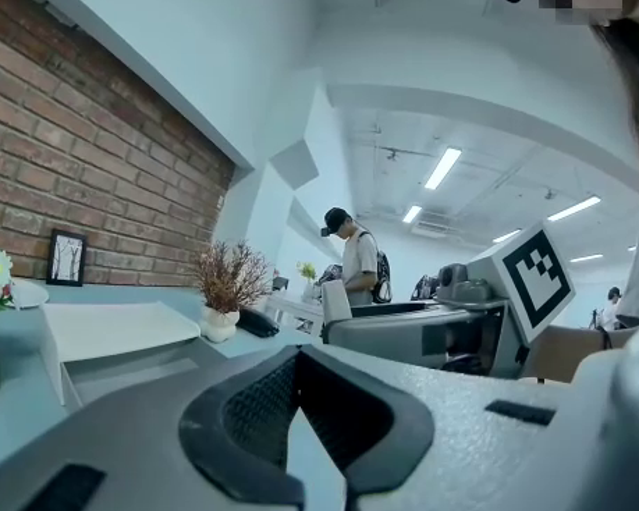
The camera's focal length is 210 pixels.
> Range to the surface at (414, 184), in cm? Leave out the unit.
395.0
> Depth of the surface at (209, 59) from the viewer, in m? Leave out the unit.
0.514
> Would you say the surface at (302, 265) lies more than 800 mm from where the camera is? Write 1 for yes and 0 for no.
1
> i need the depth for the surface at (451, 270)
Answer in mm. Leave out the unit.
180
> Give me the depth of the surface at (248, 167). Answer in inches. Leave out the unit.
38.9
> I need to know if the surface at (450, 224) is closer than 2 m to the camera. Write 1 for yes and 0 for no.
0
